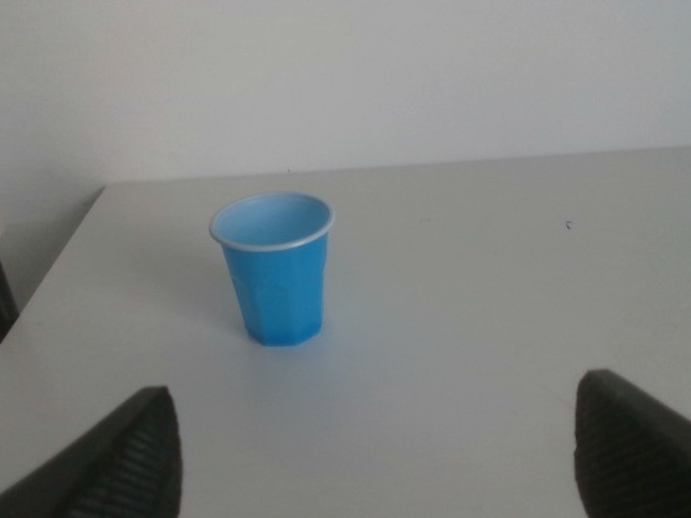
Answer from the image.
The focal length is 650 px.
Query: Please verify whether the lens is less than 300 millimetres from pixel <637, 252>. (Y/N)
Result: N
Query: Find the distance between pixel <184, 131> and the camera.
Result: about 636 millimetres
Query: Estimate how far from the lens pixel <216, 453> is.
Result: about 335 millimetres
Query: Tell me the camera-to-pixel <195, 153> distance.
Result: about 646 millimetres
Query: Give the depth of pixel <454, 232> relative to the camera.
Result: about 537 millimetres
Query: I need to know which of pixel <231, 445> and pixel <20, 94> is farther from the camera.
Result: pixel <20, 94>
